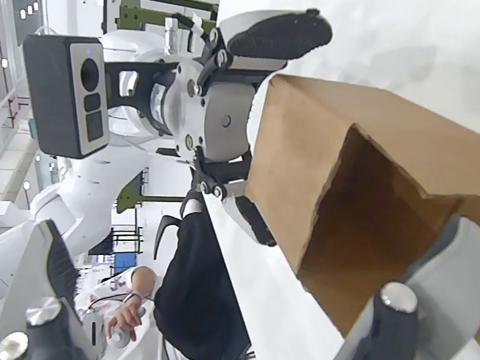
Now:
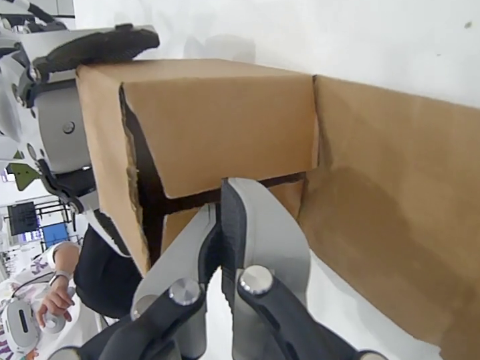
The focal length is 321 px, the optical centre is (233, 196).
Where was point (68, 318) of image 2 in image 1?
[133, 337]
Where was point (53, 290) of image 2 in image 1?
[127, 306]
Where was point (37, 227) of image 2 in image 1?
[111, 252]
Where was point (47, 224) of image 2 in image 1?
[120, 251]
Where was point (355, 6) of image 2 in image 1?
out of view
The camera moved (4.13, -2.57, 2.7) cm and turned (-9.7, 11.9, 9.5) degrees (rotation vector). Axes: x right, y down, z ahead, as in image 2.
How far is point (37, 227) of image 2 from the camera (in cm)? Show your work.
Same point in image 1: (111, 252)
Lens distortion: small
Corrected for the turn = (111, 252) rotated by (9.7, -11.9, -9.5) degrees = (39, 227)
Shift in x = 39 - 37 = 2 px, too small to triangulate
Estimated depth ~ 535.5 cm
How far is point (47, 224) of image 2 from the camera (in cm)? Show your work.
Same point in image 1: (120, 251)
Lens distortion: small
Corrected for the turn = (120, 251) rotated by (9.7, -11.9, -9.5) degrees = (49, 224)
Shift in x = 49 - 47 = 2 px, too small to triangulate
Estimated depth ~ 542.8 cm
